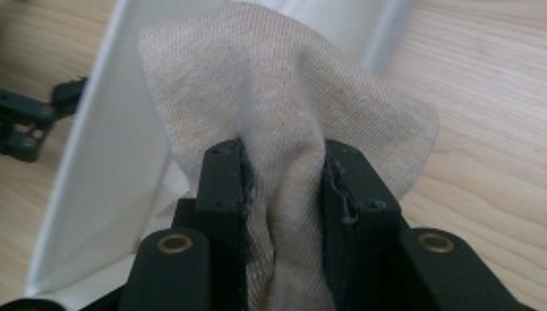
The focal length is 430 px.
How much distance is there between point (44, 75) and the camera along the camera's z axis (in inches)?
11.50

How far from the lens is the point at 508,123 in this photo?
0.24m

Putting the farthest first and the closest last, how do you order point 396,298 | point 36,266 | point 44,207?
point 44,207, point 36,266, point 396,298

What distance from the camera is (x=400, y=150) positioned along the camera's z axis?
0.12m

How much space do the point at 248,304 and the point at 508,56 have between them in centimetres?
21.6

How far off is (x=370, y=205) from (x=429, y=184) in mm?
186

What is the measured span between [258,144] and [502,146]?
196 mm

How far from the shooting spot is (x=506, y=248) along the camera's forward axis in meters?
0.24

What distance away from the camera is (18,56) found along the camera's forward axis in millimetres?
295

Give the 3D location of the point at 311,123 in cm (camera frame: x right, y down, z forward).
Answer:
(0.8, -0.7, 9.6)

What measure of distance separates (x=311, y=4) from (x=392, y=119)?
16.6 cm

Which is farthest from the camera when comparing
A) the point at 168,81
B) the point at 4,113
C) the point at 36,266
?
the point at 4,113

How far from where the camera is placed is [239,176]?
8.7cm

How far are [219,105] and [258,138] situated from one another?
0.67 inches

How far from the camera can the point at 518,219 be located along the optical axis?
243 millimetres

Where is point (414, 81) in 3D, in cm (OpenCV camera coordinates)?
(8.0, -4.2, 25.0)

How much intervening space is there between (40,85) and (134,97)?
0.13 meters

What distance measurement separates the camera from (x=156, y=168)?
10.25 inches

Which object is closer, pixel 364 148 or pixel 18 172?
pixel 364 148

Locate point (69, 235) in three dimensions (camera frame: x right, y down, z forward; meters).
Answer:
(-0.099, 0.039, 0.202)

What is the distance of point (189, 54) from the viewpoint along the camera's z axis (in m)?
0.10

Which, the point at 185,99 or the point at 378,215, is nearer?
the point at 378,215

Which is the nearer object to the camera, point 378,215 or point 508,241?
point 378,215
